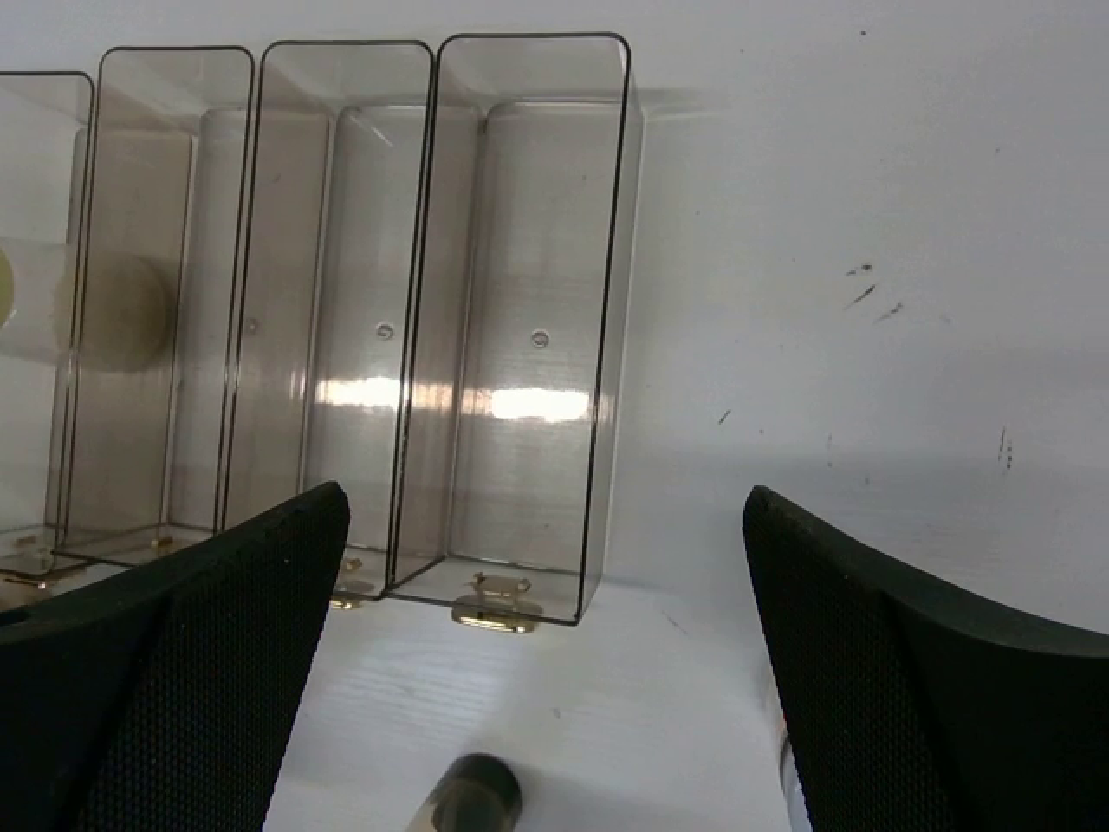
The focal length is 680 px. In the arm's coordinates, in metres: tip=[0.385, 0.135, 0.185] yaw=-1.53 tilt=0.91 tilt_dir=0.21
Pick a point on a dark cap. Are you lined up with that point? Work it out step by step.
Dark cap: at (473, 794)
Where the gripper would land if lowered vertically: (634, 459)
Offset right in the picture ≈ -0.068 m
Offset up in the picture ≈ -0.151 m
Picture right, in the arm's axes = (cos(yaw), sin(yaw)) = (cos(-1.53), sin(-1.53)) = (0.041, -0.999)
Picture up, in the arm's axes = (-sin(yaw), cos(yaw)) = (0.999, 0.041)
Move = offset right × picture right + offset up × picture up = -0.068 × (0.041, -0.999) + (-0.151) × (0.999, 0.041) = (-0.154, 0.062) m
Goal = tip + move = (0.385, 0.135) + (-0.154, 0.062) = (0.231, 0.197) m
Distance to move = √((-0.154)² + 0.062²) = 0.166 m
Lined up (within 0.02 m)? 0.166 ≥ 0.02, so no
